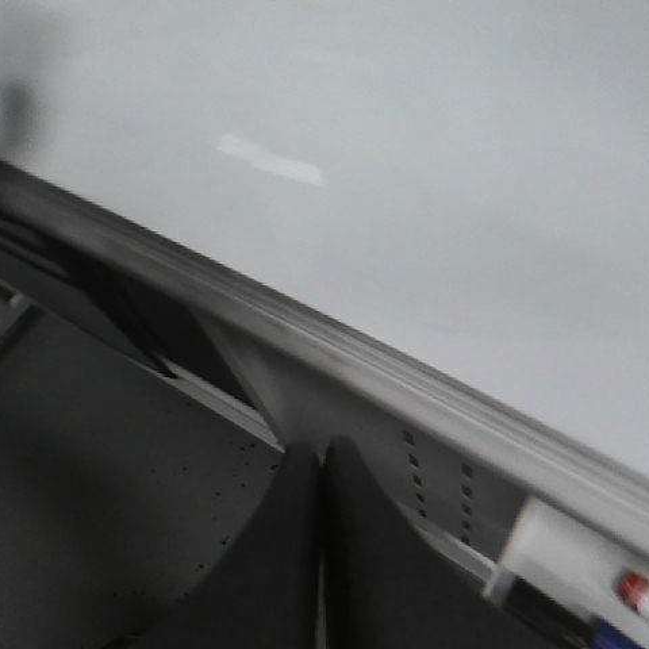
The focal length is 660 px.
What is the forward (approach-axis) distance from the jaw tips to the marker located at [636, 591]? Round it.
0.14 m
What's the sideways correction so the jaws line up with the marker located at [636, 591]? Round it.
0.14 m to the right
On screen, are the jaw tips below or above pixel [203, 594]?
above
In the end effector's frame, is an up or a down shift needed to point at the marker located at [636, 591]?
down
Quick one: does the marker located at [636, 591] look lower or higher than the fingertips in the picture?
lower
